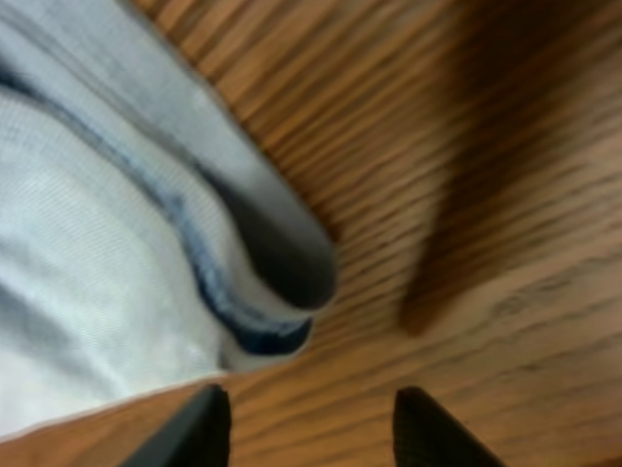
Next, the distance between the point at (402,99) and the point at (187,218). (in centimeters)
4.7cm
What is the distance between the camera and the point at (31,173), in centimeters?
9.4cm
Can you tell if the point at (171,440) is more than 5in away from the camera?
no
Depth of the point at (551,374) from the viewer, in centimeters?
10.1cm
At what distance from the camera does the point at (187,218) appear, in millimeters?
92mm
